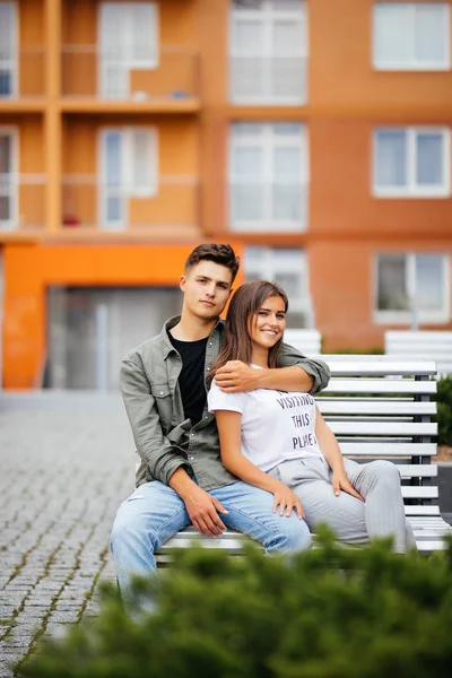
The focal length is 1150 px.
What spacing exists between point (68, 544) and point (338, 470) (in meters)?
3.24

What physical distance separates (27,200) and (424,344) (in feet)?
62.0

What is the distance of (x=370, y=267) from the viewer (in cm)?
2811

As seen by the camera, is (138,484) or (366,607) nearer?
(366,607)

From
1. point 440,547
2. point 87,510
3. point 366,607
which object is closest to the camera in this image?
point 366,607

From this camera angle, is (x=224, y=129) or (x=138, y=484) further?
(x=224, y=129)

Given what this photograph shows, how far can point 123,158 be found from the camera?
92.5ft

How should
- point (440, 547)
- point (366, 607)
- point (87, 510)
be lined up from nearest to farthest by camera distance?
point (366, 607) < point (440, 547) < point (87, 510)

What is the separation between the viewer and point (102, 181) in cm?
2803

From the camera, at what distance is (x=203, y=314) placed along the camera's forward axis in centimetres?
445

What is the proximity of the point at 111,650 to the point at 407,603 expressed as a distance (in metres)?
0.50

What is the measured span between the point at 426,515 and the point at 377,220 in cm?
2397

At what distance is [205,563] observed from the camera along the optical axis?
2.24 m

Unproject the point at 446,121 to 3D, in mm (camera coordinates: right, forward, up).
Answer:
(5378, 28047, 5296)

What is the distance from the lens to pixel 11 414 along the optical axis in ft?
61.3

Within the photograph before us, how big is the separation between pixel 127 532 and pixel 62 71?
25.2 meters

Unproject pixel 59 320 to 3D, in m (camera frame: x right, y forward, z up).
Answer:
(-4.02, 27.81, 0.45)

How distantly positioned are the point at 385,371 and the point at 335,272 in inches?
919

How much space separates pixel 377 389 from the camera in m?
4.80

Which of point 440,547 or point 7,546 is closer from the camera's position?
point 440,547

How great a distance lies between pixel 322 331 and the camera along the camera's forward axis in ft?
91.0

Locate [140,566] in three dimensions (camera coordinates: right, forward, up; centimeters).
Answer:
(-28, 379, -75)

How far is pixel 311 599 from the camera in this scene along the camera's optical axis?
2006 millimetres
